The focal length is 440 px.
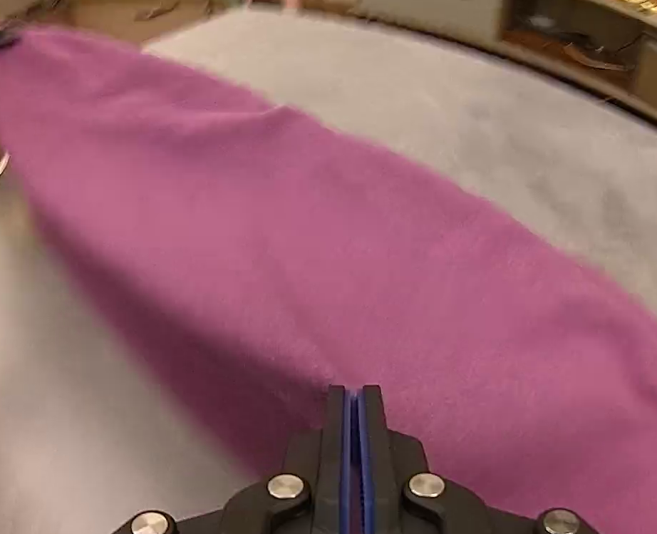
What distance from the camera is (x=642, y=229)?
0.26 m

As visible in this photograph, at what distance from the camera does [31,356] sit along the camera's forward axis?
0.712 feet

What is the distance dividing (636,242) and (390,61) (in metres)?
0.31

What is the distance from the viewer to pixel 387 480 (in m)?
0.08

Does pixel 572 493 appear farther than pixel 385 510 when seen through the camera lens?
Yes

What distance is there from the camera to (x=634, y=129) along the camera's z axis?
355 mm

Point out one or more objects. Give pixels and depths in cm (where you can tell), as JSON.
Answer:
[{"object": "grey table", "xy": [521, 134], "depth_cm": 34.0}, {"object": "low sideboard", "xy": [593, 27], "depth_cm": 112.8}, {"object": "purple fleece garment", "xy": [343, 248]}]

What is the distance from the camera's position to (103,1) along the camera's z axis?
2725 millimetres

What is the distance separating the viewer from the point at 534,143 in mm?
330

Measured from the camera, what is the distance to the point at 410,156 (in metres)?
0.32

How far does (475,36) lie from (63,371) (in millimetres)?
1482

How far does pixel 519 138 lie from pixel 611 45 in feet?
4.19

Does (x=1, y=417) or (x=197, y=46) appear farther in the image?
(x=197, y=46)

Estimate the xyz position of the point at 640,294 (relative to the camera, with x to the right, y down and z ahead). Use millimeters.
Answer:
(196, 16, 226)

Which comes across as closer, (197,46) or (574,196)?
(574,196)

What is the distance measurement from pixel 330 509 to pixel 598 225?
283 millimetres

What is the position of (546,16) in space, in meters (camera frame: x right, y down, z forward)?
(0.748, -0.882, 1.210)

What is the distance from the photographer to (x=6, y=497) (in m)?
0.16
